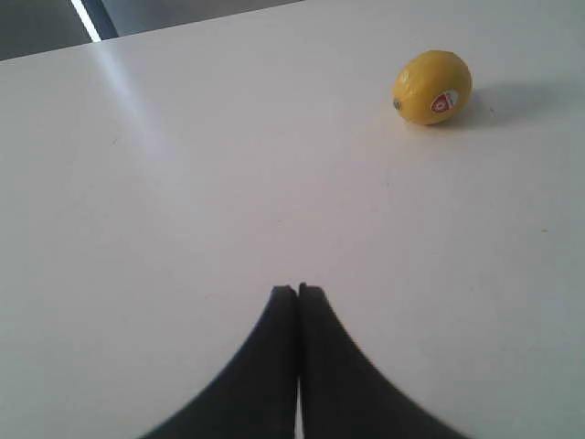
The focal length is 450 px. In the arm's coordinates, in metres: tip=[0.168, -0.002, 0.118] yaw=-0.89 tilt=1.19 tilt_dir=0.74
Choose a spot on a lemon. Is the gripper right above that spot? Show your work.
Lemon: at (431, 87)
Going straight down, the gripper lands: below the picture
Error right in the picture ≈ 0.094 m
Error up in the picture ≈ 0.244 m
Picture right, in the arm's axes = (cos(yaw), sin(yaw)) = (cos(-0.89), sin(-0.89)) = (0.629, -0.777)
Picture up, in the arm's axes = (-sin(yaw), cos(yaw)) = (0.777, 0.629)
Move = error right * picture right + error up * picture up = 0.094 * (0.629, -0.777) + 0.244 * (0.777, 0.629) = (0.249, 0.080) m
Target = tip + move = (0.168, -0.002) + (0.249, 0.080) = (0.417, 0.078) m
Distance to move = sqrt(0.249^2 + 0.080^2) = 0.262 m
Lined up (within 0.02 m)? 0.262 >= 0.02, so no
